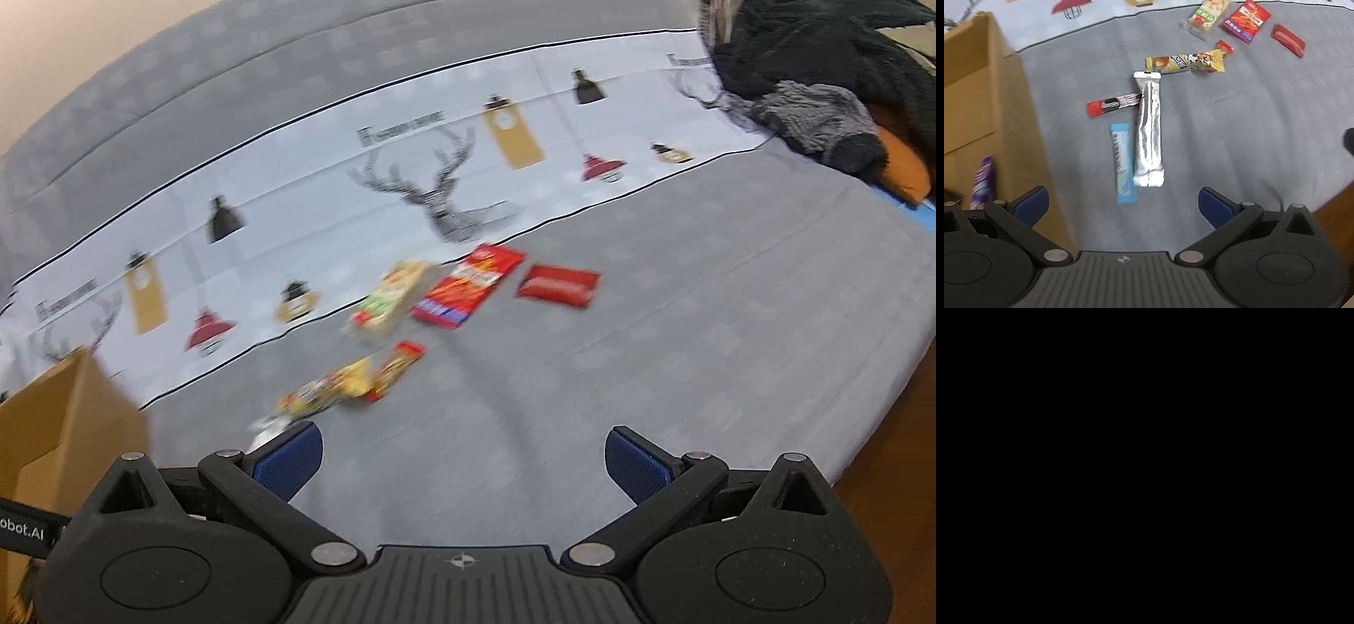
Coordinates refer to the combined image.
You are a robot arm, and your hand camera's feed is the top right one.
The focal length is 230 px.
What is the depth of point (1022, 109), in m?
0.282
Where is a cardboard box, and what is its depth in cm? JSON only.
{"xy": [961, 99], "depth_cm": 31.9}
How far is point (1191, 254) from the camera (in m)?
0.060
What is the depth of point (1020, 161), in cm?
22.2
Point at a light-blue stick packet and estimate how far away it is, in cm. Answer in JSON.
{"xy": [1122, 165], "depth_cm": 30.5}
